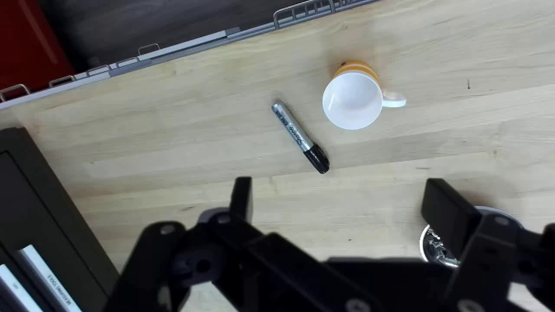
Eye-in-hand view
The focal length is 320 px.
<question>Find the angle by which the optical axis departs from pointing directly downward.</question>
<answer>32 degrees</answer>
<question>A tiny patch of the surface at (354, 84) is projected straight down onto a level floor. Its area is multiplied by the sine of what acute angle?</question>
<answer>78 degrees</answer>
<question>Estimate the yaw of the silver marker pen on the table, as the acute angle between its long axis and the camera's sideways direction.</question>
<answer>49 degrees</answer>
